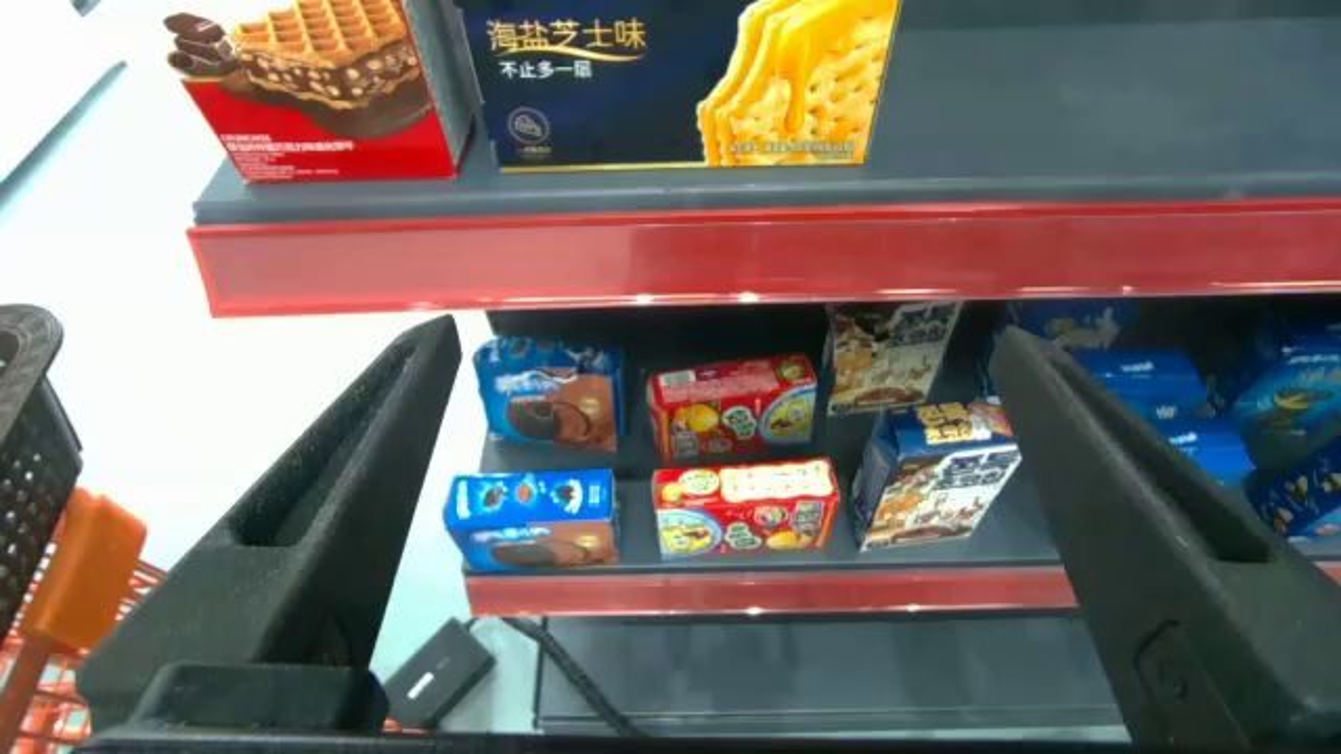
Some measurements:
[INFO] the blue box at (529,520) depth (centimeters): 55.2
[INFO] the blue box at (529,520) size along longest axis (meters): 0.134
